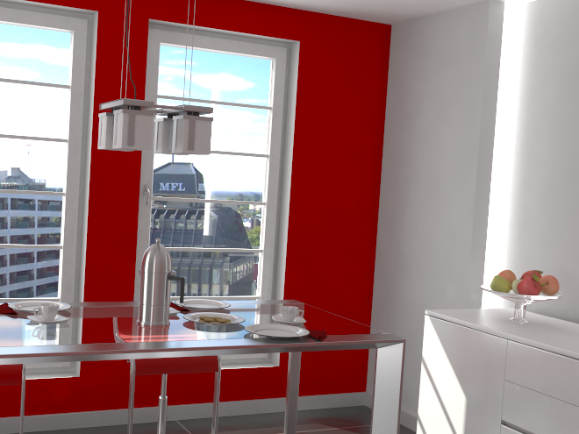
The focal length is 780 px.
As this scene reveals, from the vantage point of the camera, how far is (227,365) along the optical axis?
4996 millimetres

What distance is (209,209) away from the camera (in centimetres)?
490

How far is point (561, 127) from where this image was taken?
423cm

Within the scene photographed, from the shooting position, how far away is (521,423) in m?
3.48

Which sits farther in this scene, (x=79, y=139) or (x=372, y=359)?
(x=372, y=359)

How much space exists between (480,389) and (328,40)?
8.10ft

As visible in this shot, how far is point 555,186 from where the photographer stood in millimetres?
4248

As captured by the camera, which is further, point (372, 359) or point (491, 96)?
point (372, 359)

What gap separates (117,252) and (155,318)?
204cm

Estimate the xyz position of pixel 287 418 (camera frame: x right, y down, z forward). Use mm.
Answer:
(-10, 844, 3257)

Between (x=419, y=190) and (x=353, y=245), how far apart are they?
0.61 m

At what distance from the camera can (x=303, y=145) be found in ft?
16.5

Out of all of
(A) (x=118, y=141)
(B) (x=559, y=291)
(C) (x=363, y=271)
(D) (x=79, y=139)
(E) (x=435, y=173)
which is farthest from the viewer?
(C) (x=363, y=271)

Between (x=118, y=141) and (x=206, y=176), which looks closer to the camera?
(x=118, y=141)

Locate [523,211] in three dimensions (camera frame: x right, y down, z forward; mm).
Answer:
(1315, -30, 4451)

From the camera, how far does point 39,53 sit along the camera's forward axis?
14.3 feet

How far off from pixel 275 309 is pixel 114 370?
6.17 ft

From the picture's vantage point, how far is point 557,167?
4.24 meters

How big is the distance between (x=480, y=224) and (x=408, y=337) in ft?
3.06

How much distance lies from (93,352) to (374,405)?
3.43ft

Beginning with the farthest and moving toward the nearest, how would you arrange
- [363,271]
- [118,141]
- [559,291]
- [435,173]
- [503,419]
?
[363,271]
[435,173]
[559,291]
[503,419]
[118,141]

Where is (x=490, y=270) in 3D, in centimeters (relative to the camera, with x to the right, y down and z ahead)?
(119, 32, 466)

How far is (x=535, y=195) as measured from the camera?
4374 mm
